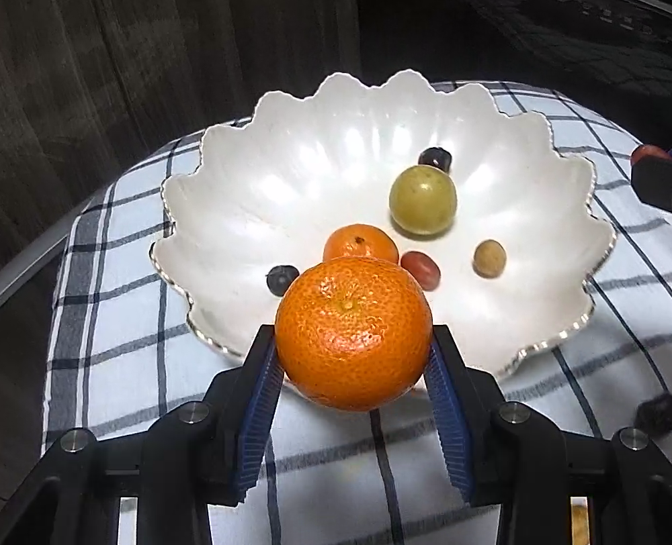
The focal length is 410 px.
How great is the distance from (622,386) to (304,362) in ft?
0.710

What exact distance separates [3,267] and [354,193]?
16.81 inches

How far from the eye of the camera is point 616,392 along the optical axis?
0.202m

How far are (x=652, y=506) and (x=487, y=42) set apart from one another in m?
0.593

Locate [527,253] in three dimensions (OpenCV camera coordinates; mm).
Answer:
(131, -11, 262)

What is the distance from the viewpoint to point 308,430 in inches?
8.58

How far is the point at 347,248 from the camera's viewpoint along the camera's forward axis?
24.2 cm

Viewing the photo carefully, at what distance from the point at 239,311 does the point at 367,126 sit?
0.195 metres

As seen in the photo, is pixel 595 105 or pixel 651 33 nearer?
pixel 651 33

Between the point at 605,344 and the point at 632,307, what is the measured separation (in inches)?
1.63

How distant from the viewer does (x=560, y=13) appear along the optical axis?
1.264 feet

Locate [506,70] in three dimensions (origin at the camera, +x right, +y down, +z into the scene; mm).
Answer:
(244, -286, 504)

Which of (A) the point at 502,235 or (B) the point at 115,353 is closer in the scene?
(B) the point at 115,353

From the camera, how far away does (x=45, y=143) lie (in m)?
0.361

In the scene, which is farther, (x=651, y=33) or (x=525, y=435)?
(x=651, y=33)

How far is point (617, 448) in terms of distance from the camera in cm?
6.2

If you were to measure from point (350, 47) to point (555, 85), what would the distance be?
36.0 centimetres

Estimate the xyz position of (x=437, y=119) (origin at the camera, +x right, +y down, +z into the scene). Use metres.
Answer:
(0.086, -0.128, 0.324)

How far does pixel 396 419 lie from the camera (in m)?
0.218

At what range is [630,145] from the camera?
13.00 inches

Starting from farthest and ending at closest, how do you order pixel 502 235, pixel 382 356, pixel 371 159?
pixel 371 159 → pixel 502 235 → pixel 382 356

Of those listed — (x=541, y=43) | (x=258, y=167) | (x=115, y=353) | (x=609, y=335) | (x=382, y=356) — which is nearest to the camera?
(x=382, y=356)

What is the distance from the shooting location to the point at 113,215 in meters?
0.338
